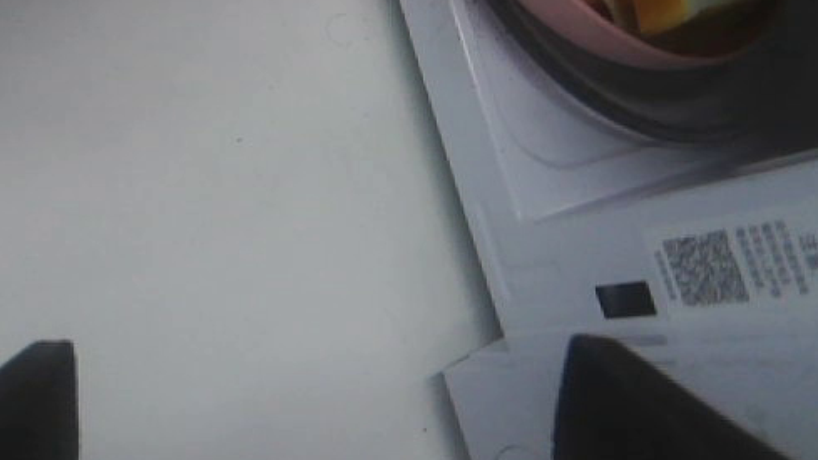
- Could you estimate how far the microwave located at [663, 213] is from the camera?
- About 0.238 metres.
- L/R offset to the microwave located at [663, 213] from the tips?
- 0.100 metres right or so.
